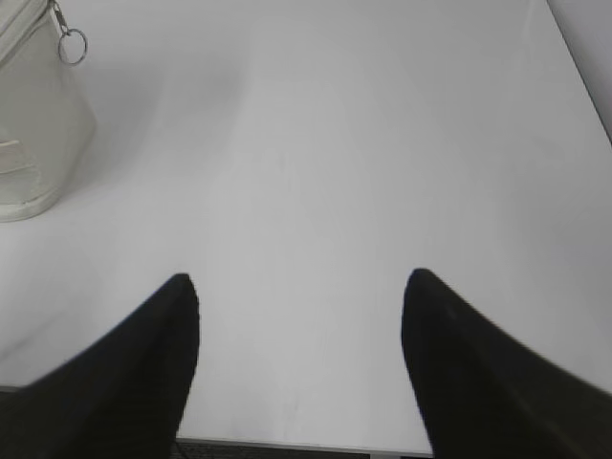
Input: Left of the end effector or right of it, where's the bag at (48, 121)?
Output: left
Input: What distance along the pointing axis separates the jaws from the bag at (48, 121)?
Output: 0.283 m
